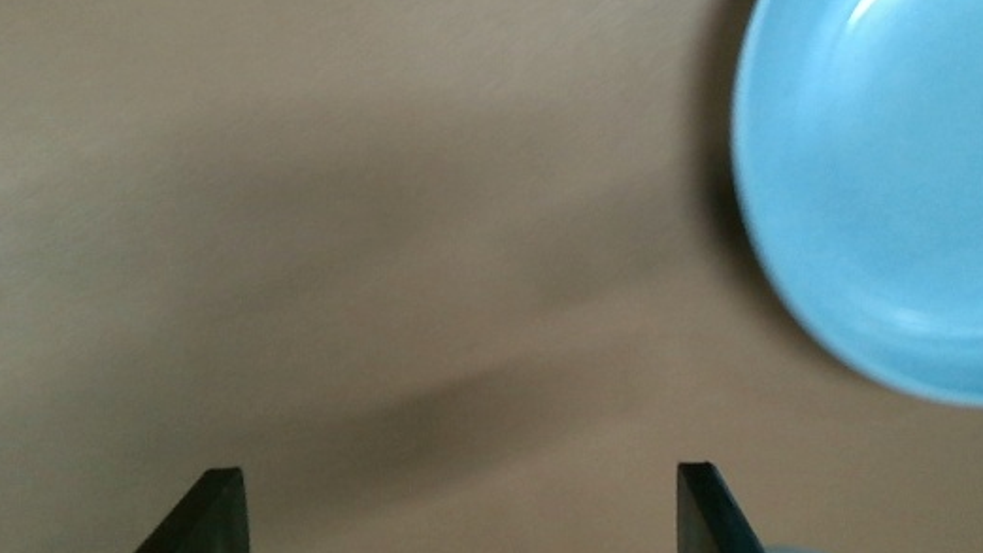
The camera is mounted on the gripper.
the blue plate @ (925, 134) distance (gripper tips) ... 193 mm
